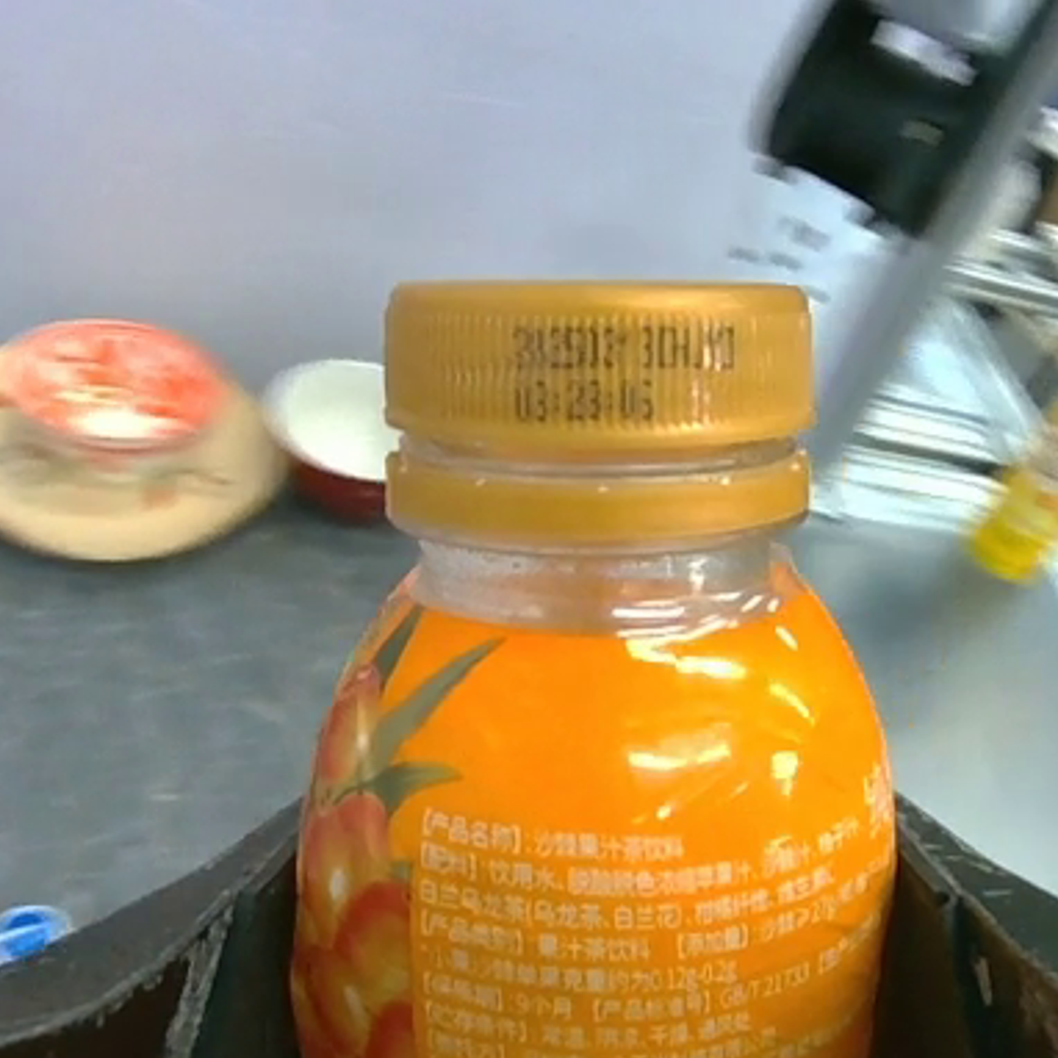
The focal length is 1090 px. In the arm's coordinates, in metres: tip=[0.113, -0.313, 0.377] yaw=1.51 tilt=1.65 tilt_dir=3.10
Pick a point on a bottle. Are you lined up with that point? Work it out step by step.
Bottle: pixel (594, 862)
Spot straight below the gripper: (602, 801)
Gap right in the picture ≈ -0.013 m
Gap up in the picture ≈ -0.041 m
Picture right, in the arm's axes = (cos(yaw), sin(yaw)) = (cos(1.51), sin(1.51)) = (0.061, 0.998)
Picture up, in the arm's axes = (-sin(yaw), cos(yaw)) = (-0.998, 0.061)
Move = gap right × picture right + gap up × picture up = -0.013 × (0.061, 0.998) + (-0.041) × (-0.998, 0.061) = (0.040, -0.015) m
Target = tip + move = (0.113, -0.313) + (0.040, -0.015) = (0.153, -0.328) m
Distance to move = √(0.040² + (-0.015)²) = 0.043 m
Lined up (within 0.02 m)? 0.043 ≥ 0.02, so no
